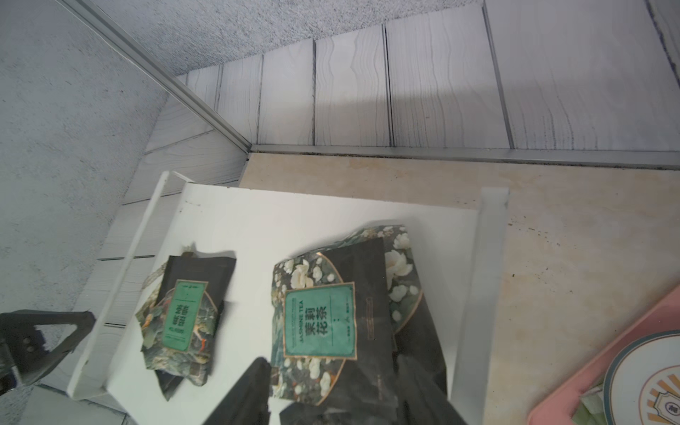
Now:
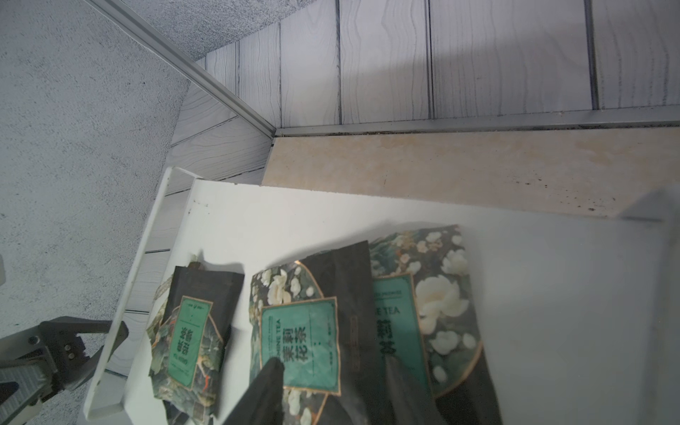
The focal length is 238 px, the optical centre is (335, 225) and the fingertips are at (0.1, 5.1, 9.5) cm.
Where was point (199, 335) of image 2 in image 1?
[195, 309]
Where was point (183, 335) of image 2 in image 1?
[179, 311]
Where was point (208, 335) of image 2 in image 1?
[204, 307]
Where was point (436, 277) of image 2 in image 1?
[390, 251]
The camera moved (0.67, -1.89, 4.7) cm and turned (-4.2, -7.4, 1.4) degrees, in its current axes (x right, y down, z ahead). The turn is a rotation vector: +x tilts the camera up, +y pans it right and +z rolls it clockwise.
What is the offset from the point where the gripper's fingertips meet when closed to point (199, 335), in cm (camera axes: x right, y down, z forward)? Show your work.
In image 1: (195, 309)
Lens distortion: small
Corrected for the turn = (195, 309) rotated by (4.2, 7.4, -1.4) degrees = (238, 288)
Parallax in y = 288 − 335 = -47 px
Pixels from centre = 288 − 225 = 63 px
Depth = (focal length × move down − pixels from centre × move ahead) / parallax = (238 × (-1.89) − 63 × 4.7) / (-47) = (-449.82 − 296.1) / (-47) = -745.92 / (-47) = 15.9 cm
Right of the camera ≈ -9.1 cm
Down from the camera ≈ 6.8 cm
Offset = (right, down, depth) − fingertips = (-9.1, 6.8, 15.9) − (0.1, 5.1, 9.5) = (-9.2, 1.7, 6.4) cm
Between the fingers? no
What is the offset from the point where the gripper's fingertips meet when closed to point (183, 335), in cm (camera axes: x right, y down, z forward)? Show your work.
In image 1: (179, 311)
Lens distortion: small
Corrected for the turn = (179, 311) rotated by (4.2, 7.4, -1.4) degrees = (224, 290)
Parallax in y = 290 − 335 = -45 px
Pixels from centre = 290 − 225 = 65 px
Depth = (focal length × move down − pixels from centre × move ahead) / parallax = (238 × (-1.89) − 65 × 4.7) / (-45) = (-449.82 − 305.5) / (-45) = -755.32 / (-45) = 16.8 cm
Right of the camera ≈ -10.7 cm
Down from the camera ≈ 7.2 cm
Offset = (right, down, depth) − fingertips = (-10.7, 7.2, 16.8) − (0.1, 5.1, 9.5) = (-10.8, 2.1, 7.3) cm
Between the fingers? no
